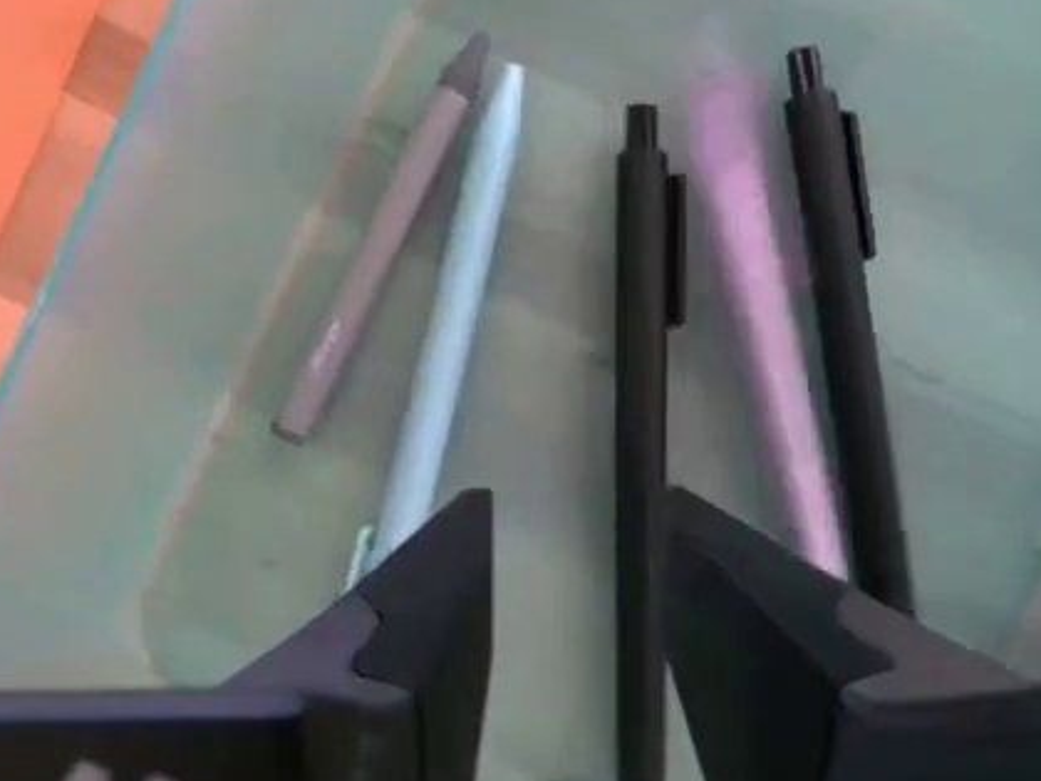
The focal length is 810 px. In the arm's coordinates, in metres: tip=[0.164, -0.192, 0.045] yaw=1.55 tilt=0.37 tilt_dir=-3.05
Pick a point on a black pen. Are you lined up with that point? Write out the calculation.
Black pen: pixel (640, 407)
Going straight down, the gripper lands at: (570, 475)
Error right in the image ≈ 0.014 m
Error up in the image ≈ 0.014 m
Image right, in the arm's axes = (cos(yaw), sin(yaw)) = (cos(1.55), sin(1.55)) = (0.021, 1.000)
Image up, in the arm's axes = (-sin(yaw), cos(yaw)) = (-1.000, 0.021)
Move = error right × image right + error up × image up = 0.014 × (0.021, 1.000) + 0.014 × (-1.000, 0.021) = (-0.014, 0.014) m
Target = tip + move = (0.164, -0.192) + (-0.014, 0.014) = (0.150, -0.178) m
Distance to move = √((-0.014)² + 0.014²) = 0.01980 m
Lined up (within 0.02 m)? 0.01980 < 0.02, so yes
